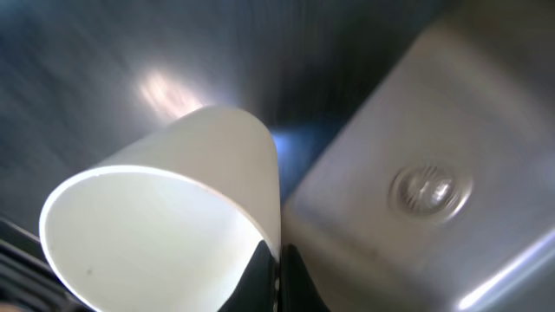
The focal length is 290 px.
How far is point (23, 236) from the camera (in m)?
0.288
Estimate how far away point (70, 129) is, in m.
0.245
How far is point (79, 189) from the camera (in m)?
0.090
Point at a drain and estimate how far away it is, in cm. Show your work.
Position in the image: (428, 191)
Edge pixels: (393, 182), (466, 199)
Apparent size = sqrt((466 - 393)**2 + (199 - 182)**2) = 75 px
Actual size ~ 6.4 cm
Depth = focal length * actual size / apparent size = 290 * 6.4 / 75 = 24.7 cm
